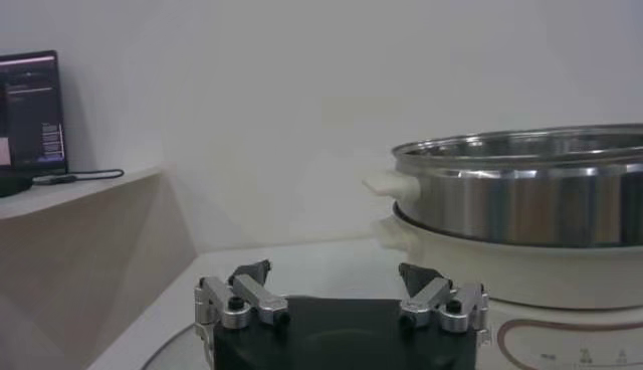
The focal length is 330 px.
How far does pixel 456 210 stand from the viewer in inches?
11.56

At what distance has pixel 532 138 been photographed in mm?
460

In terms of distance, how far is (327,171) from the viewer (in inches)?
27.57

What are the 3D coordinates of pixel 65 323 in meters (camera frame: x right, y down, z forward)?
(-0.655, 0.348, 0.832)

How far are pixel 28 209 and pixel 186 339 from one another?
0.867ft

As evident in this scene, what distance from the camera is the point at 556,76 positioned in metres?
0.64

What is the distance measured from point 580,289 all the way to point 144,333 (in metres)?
0.54

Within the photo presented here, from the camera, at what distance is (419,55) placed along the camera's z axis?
2.095 ft

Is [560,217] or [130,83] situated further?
[130,83]

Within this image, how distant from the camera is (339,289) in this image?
1.751ft

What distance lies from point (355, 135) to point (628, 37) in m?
0.54

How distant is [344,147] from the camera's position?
2.251ft

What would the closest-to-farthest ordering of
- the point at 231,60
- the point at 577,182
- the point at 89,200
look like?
1. the point at 577,182
2. the point at 231,60
3. the point at 89,200

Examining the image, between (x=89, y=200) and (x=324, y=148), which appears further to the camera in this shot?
(x=89, y=200)

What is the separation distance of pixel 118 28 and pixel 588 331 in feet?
2.86

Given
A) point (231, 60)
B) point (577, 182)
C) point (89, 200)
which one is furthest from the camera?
point (89, 200)

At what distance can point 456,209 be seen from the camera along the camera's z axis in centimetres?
29.4

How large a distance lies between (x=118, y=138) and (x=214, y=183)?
23.4cm

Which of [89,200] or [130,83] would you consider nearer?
[130,83]

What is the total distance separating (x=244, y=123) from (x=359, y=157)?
0.818 feet

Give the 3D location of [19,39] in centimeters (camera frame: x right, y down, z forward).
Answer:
(-64.4, -31.0, 69.6)

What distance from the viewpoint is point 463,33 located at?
0.63 meters

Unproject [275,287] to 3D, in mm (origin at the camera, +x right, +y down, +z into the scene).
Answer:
(-82, 174, 570)
